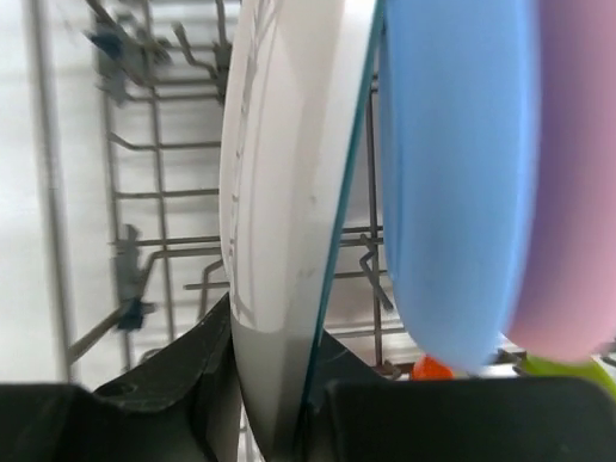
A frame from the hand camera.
### Please report how much more distance separates the camera from the surface at (291, 42) than from the surface at (404, 438). Roughly is fine.
4 cm

### Need depth of the surface at (592, 259) from the camera. Roughly is fine.
15 cm

### Need depth of the surface at (24, 258) from the camera. Roughly is fine.
31 cm

### is the camera less than 30 cm away from the surface at (604, 236)
Reply YES or NO.
YES

### From this vantage point, how far off is the surface at (339, 48)? Roughly is fine.
6 cm

